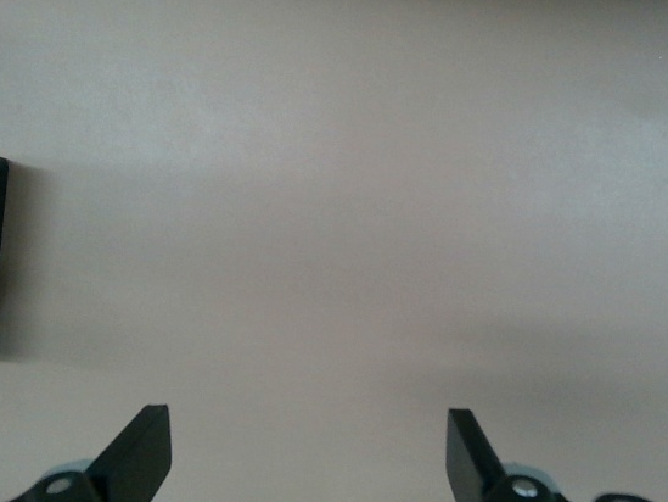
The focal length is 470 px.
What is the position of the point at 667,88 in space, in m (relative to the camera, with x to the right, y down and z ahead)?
(0.397, -0.193, 0.544)

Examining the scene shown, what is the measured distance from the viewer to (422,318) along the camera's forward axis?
1.917 ft

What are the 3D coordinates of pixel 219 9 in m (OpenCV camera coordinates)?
(-0.136, -0.287, 0.558)

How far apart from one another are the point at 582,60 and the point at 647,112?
0.332 feet

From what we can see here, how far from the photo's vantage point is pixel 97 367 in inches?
23.98

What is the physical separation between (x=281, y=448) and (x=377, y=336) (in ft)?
0.634

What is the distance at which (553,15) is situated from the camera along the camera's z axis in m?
0.542

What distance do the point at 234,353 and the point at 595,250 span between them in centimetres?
46.7

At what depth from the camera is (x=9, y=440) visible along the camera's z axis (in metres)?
0.625

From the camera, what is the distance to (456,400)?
592 millimetres

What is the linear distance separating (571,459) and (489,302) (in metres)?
0.233

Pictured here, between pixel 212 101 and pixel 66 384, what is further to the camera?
pixel 66 384

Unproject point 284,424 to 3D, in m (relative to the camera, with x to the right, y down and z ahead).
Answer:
(-0.064, 0.223, 0.606)

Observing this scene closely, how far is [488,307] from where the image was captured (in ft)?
1.901

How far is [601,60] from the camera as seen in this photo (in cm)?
54.5

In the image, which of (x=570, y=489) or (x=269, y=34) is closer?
(x=269, y=34)

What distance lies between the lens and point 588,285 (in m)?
0.571

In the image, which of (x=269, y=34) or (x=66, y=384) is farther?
(x=66, y=384)

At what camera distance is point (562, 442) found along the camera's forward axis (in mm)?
592

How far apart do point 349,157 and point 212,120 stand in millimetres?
173

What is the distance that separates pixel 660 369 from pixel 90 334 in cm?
72.2
